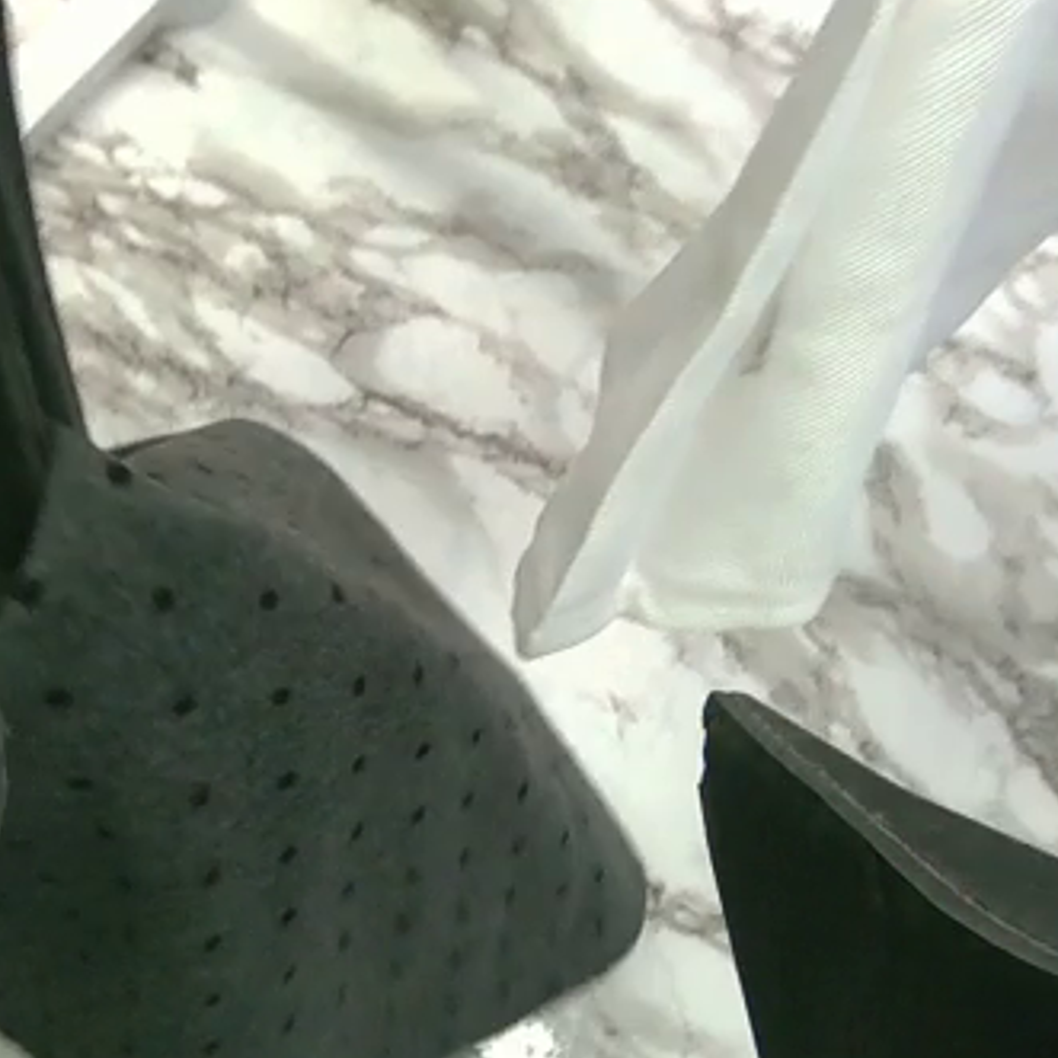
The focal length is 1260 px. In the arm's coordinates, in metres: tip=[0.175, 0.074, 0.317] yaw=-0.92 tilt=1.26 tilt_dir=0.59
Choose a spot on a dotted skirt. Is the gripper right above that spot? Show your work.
Dotted skirt: at (263, 883)
Spot straight below the gripper: (264, 868)
Gap right in the image: about 0.000 m
Gap up in the image: about -0.001 m
Image right, in the arm's axes = (cos(yaw), sin(yaw)) = (cos(-0.92), sin(-0.92)) = (0.606, -0.796)
Image up, in the arm's axes = (-sin(yaw), cos(yaw)) = (0.796, 0.606)
Move = gap right * image right + gap up * image up = 0.000 * (0.606, -0.796) + (-0.001) * (0.796, 0.606) = (-0.001, -0.001) m
New position = tip + move = (0.175, 0.074) + (-0.001, -0.001) = (0.174, 0.073) m
Length of the move = sqrt((-0.001)^2 + (-0.001)^2) = 0.001 m
Lined up (within 0.02 m)? 0.001 < 0.02, so yes
